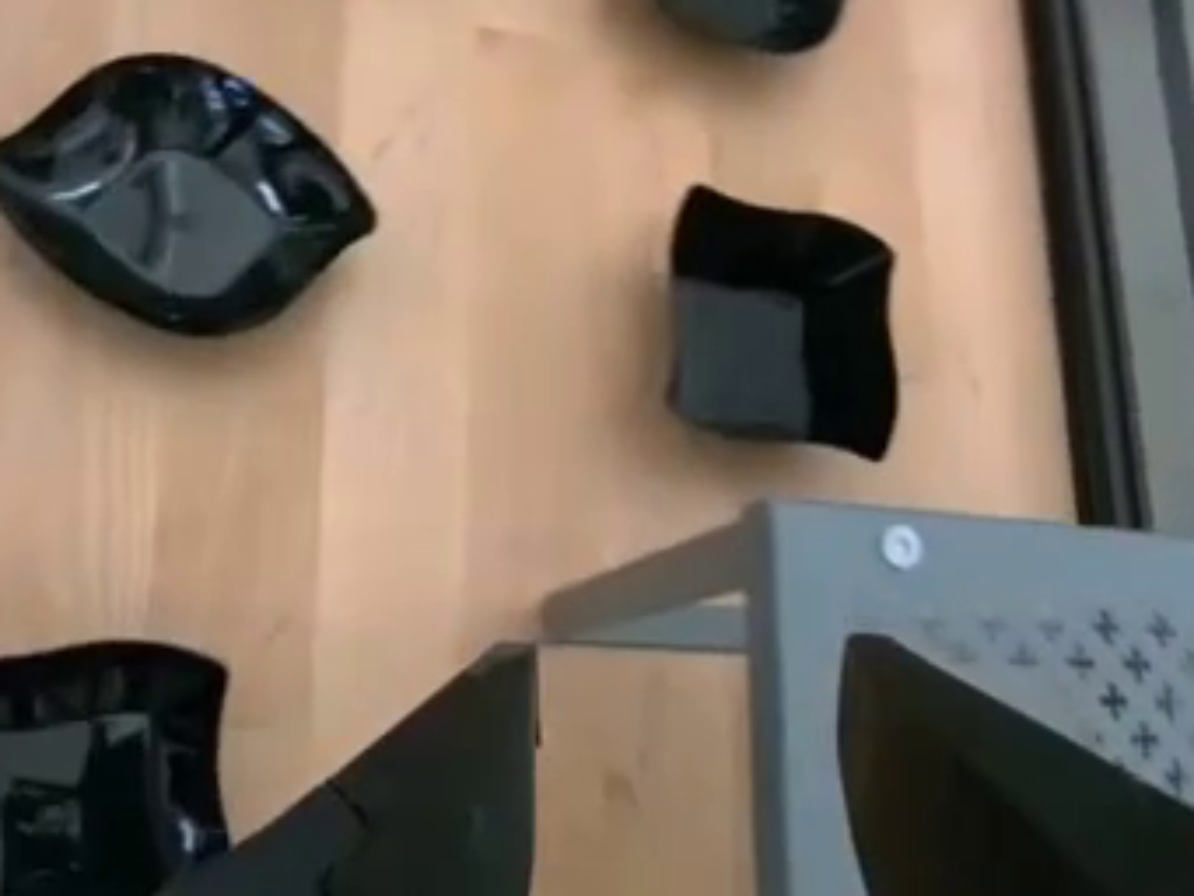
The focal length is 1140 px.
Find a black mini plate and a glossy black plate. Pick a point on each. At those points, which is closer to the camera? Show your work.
Black mini plate: pixel (180, 197), depth ~ 33.2 cm
Glossy black plate: pixel (786, 365), depth ~ 39.6 cm
Comparison: 33.2 < 39.6
Closer: black mini plate
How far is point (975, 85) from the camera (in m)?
0.488
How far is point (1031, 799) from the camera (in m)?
0.072
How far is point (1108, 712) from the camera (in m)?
0.245
